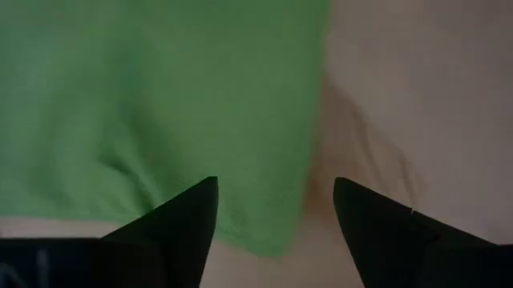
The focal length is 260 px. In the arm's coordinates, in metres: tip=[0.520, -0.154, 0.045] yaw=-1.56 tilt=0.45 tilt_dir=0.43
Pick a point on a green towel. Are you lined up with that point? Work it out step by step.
Green towel: pixel (159, 89)
Spot straight below the gripper: (290, 183)
Offset right in the picture ≈ -0.078 m
Offset up in the picture ≈ 0.057 m
Picture right, in the arm's axes = (cos(yaw), sin(yaw)) = (cos(-1.56), sin(-1.56)) = (0.011, -1.000)
Picture up, in the arm's axes = (-sin(yaw), cos(yaw)) = (1.000, 0.011)
Move = offset right * picture right + offset up * picture up = -0.078 * (0.011, -1.000) + 0.057 * (1.000, 0.011) = (0.056, 0.079) m
Goal = tip + move = (0.520, -0.154) + (0.056, 0.079) = (0.576, -0.075) m
Distance to move = sqrt(0.056^2 + 0.079^2) = 0.097 m
Lined up (within 0.02 m)? 0.097 >= 0.02, so no
